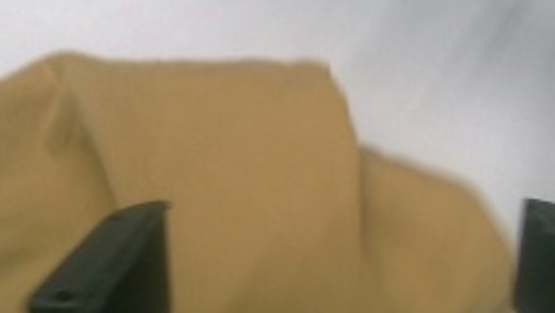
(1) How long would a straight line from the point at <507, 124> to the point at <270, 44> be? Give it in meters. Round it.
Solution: Approx. 0.16 m
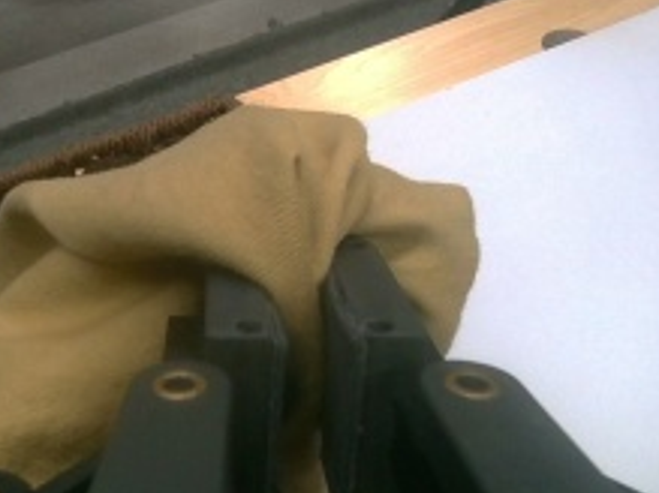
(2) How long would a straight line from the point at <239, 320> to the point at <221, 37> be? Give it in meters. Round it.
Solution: Approx. 1.65 m
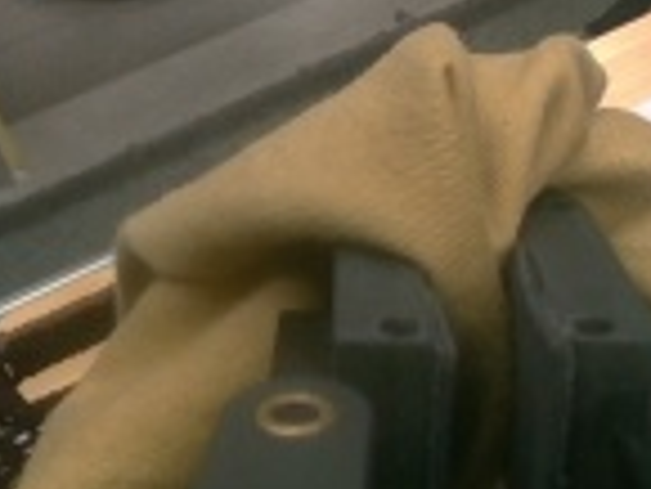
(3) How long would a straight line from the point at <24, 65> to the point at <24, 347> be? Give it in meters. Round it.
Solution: Approx. 1.59 m
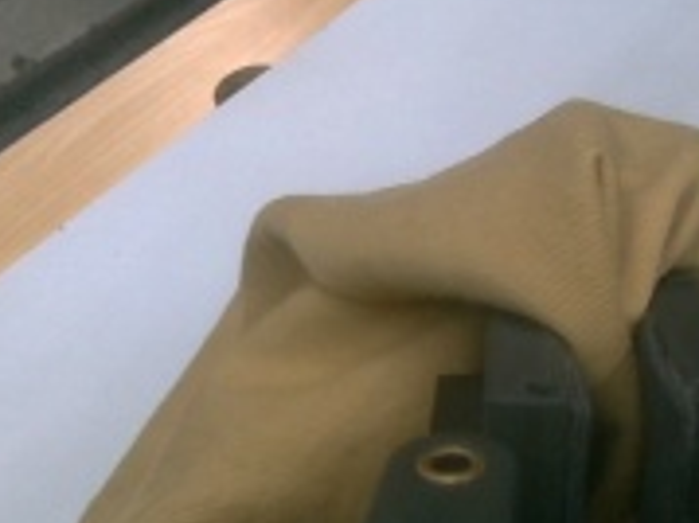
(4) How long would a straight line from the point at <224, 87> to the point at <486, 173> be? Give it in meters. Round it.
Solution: Approx. 0.46 m
